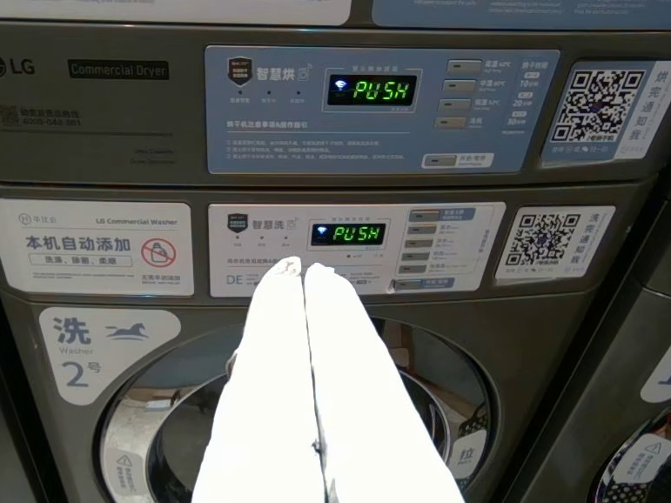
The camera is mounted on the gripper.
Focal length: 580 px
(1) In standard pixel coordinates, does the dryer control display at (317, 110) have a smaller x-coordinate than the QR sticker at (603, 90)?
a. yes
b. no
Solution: a
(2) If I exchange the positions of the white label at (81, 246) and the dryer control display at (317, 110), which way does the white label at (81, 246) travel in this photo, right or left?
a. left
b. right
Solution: b
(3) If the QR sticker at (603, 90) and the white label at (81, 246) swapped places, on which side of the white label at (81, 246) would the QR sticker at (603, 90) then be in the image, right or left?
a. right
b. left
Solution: b
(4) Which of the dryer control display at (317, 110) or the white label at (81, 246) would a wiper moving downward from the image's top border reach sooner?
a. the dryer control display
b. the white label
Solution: a
